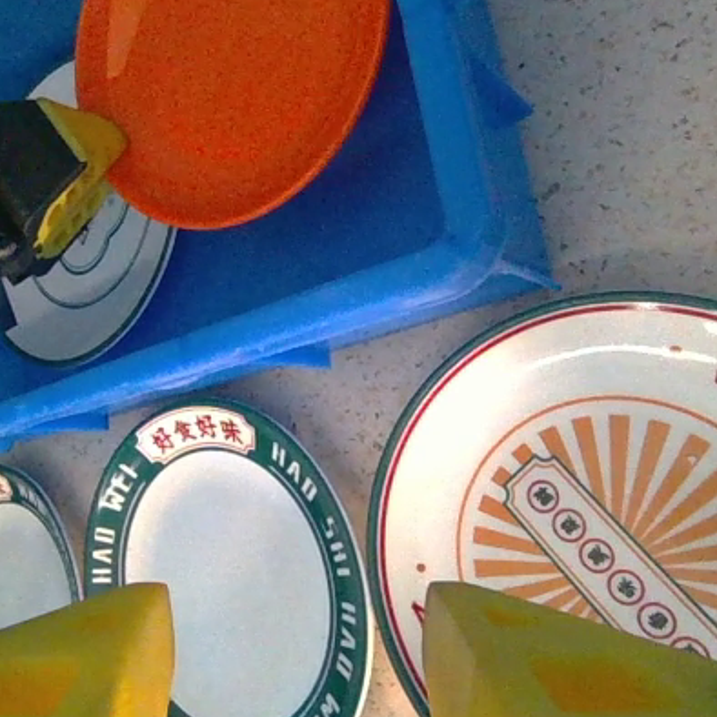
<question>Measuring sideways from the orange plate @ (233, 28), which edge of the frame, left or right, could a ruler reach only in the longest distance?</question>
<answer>right</answer>
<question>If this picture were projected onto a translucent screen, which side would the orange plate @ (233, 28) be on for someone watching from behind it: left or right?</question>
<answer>right</answer>
